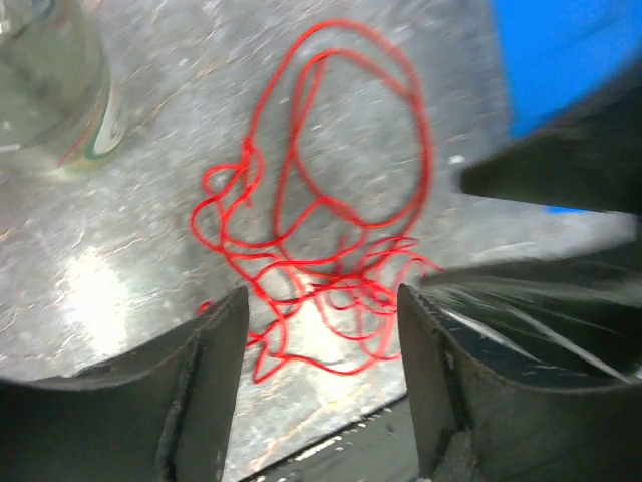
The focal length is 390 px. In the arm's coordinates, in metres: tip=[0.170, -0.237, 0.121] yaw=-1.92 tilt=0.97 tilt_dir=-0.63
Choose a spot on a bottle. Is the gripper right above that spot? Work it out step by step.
Bottle: at (63, 123)
Where the gripper would land: (259, 280)
Error right in the picture ≈ -0.087 m
Error up in the picture ≈ 0.058 m
Picture right, in the arm's axes = (cos(yaw), sin(yaw)) = (cos(-1.92), sin(-1.92)) = (-0.342, -0.940)
Picture up, in the arm's axes = (-sin(yaw), cos(yaw)) = (0.940, -0.342)
Move = error right × picture right + error up × picture up = -0.087 × (-0.342, -0.940) + 0.058 × (0.940, -0.342) = (0.084, 0.062) m
New position = tip + move = (0.170, -0.237) + (0.084, 0.062) = (0.254, -0.175) m
Distance to move = √(0.084² + 0.062²) = 0.104 m
Lined up (within 0.02 m)? 0.104 ≥ 0.02, so no
